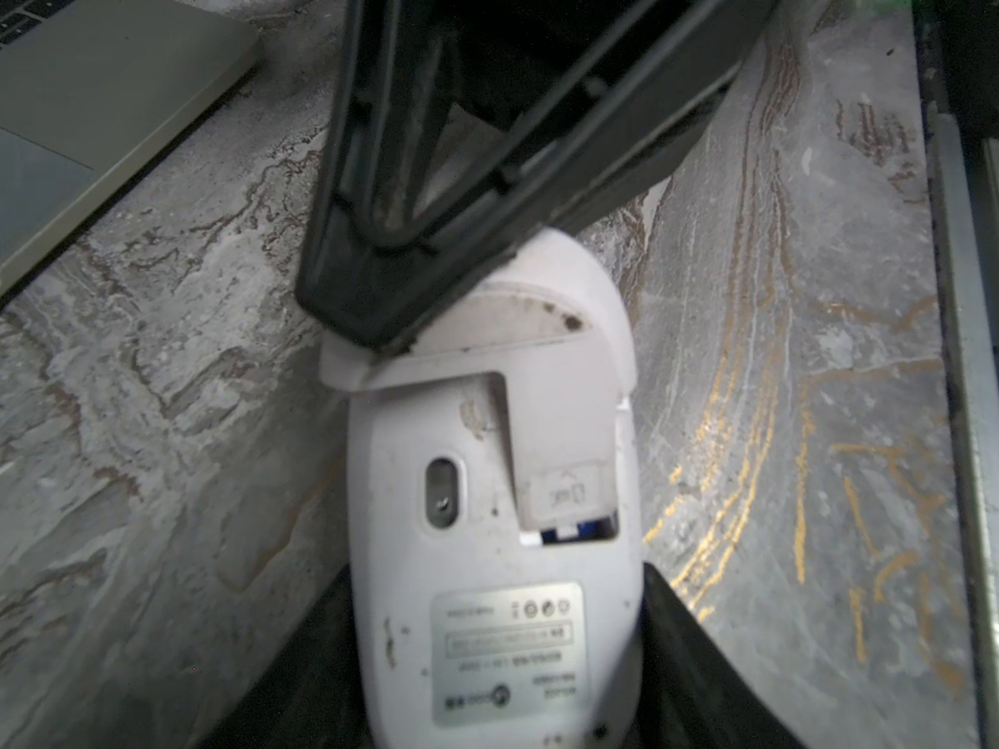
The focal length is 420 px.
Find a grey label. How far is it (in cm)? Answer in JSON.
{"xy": [509, 638], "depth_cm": 7.3}
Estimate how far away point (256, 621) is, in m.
0.10
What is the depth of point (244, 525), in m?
0.11
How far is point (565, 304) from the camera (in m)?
0.08
